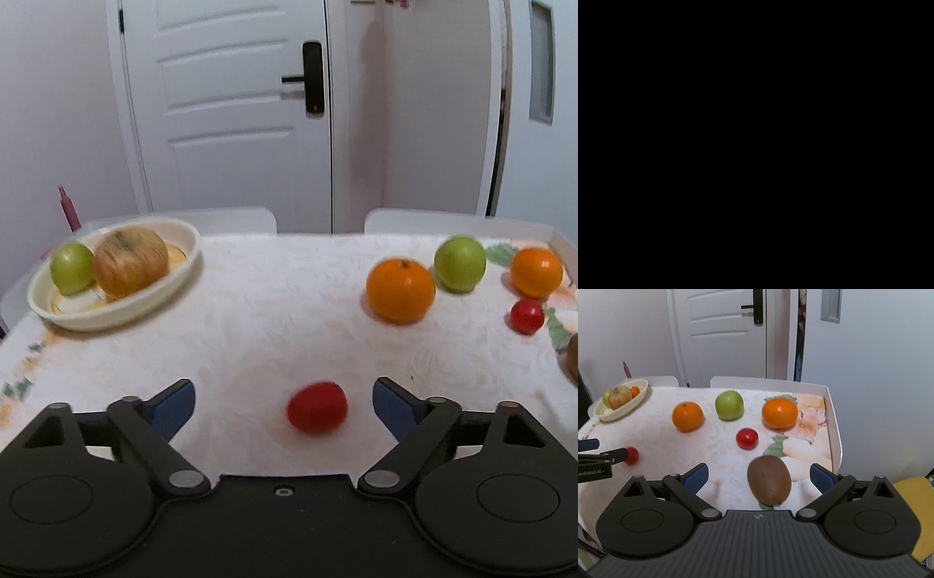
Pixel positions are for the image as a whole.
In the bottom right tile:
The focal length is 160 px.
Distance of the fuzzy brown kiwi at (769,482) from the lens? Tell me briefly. Depth: 6.8 inches.
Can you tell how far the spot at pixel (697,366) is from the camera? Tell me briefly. 53.2 inches or so.
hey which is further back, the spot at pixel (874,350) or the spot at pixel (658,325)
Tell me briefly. The farther one is the spot at pixel (658,325).
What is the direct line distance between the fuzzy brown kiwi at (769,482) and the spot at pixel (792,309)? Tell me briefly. Somewhere around 14.2 inches.
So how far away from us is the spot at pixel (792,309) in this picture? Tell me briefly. Maybe 12.0 inches.
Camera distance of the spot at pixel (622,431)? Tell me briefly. It's roughly 11.3 inches from the lens.
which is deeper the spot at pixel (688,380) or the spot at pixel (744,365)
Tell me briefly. The spot at pixel (688,380), it's more distant.
